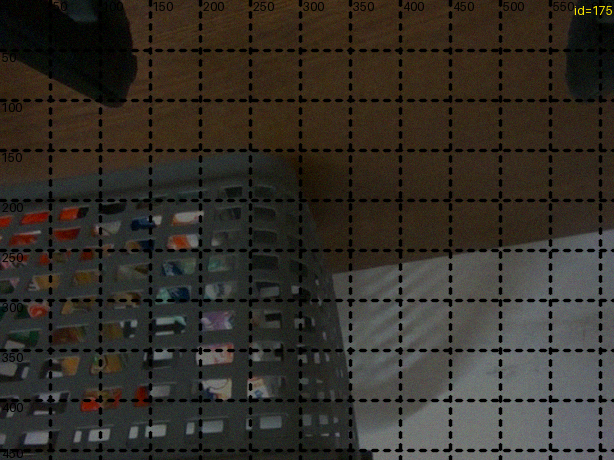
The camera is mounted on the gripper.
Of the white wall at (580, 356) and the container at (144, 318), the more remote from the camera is the white wall.
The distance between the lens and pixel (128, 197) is 37.5 cm.
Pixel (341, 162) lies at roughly 40.5 cm from the camera.
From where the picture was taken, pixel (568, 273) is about 53.8 cm away.
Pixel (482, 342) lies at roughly 53.4 cm from the camera.
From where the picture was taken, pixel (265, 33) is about 28.3 cm away.
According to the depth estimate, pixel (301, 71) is 31.0 cm from the camera.
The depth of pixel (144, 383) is 27.1 cm.
